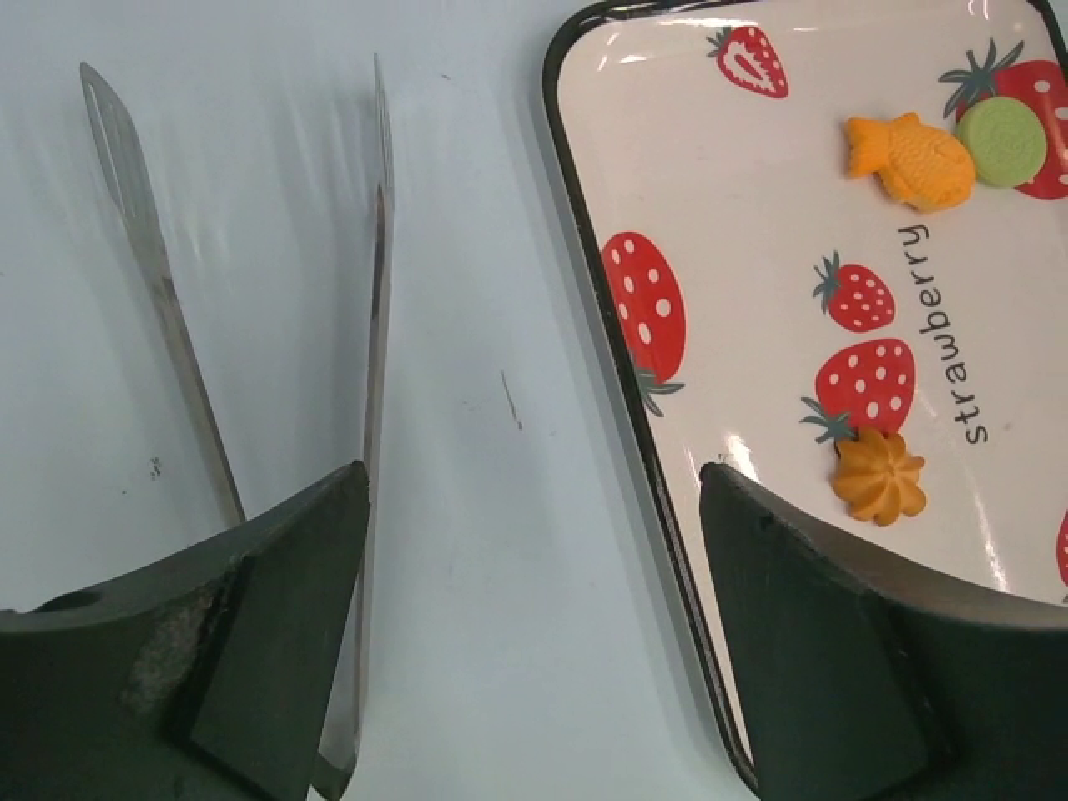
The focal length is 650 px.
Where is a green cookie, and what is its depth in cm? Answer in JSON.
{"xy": [1003, 134], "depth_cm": 31.4}
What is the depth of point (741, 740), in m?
0.256
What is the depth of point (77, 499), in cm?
24.1
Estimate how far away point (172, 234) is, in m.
0.257
